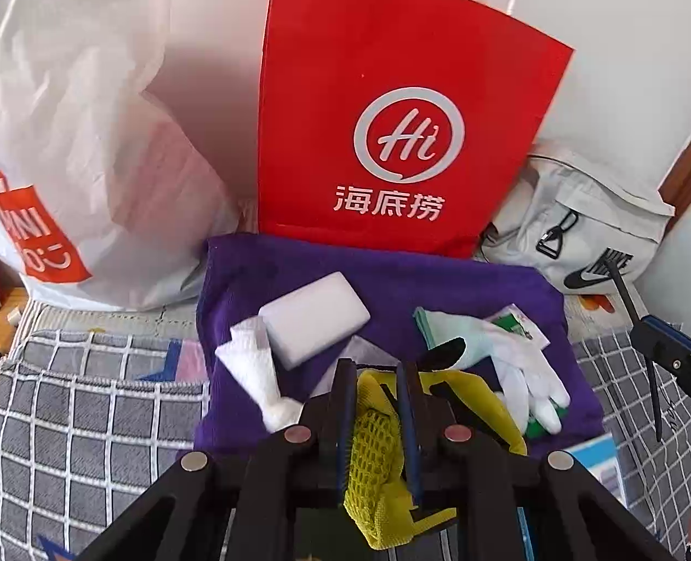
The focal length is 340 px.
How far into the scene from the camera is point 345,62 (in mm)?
188

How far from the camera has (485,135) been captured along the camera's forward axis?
234 mm

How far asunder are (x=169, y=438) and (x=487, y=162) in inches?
13.35

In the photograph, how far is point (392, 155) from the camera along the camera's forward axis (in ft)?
0.811

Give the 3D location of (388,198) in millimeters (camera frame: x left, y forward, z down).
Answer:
(-36, 282, -70)

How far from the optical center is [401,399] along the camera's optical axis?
94 millimetres

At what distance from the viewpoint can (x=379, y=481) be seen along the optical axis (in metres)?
0.099

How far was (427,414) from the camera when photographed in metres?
0.084

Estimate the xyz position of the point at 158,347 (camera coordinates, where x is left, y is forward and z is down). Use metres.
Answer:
(0.161, 0.254, 0.056)

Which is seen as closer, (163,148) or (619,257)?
(163,148)

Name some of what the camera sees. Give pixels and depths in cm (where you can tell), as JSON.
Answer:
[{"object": "crumpled white tissue", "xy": [254, 358], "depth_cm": 21.8}, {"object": "purple towel", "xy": [281, 270], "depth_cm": 30.1}, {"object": "white plastic bag", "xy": [62, 132]}, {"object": "grey checked cushion", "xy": [85, 429]}, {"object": "yellow mesh pouch", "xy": [375, 457]}, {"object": "white sponge block", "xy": [315, 319], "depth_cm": 26.2}]

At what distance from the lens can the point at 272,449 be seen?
7.2cm

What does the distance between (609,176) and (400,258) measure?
0.277m

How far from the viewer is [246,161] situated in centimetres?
34.0

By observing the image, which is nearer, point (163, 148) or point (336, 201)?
point (163, 148)

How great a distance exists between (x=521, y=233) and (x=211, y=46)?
38.6 cm

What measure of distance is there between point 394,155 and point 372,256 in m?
0.103

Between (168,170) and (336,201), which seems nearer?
(168,170)
